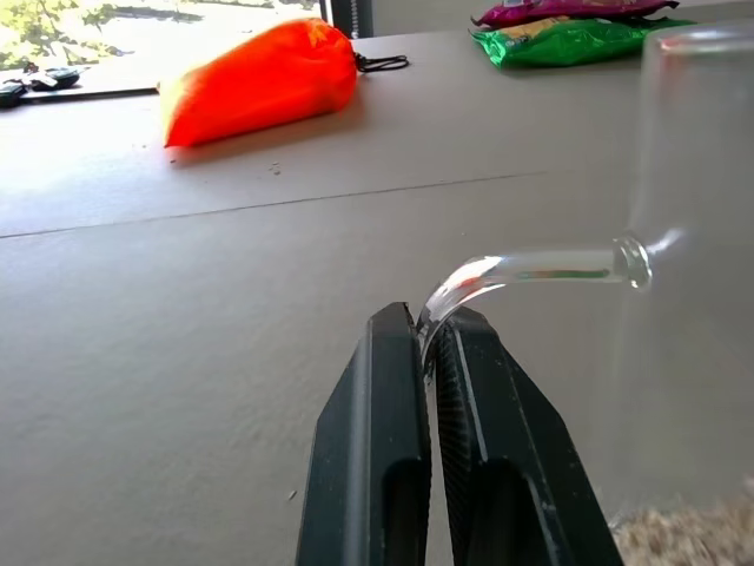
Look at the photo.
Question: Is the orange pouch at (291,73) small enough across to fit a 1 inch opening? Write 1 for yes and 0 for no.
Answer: 0

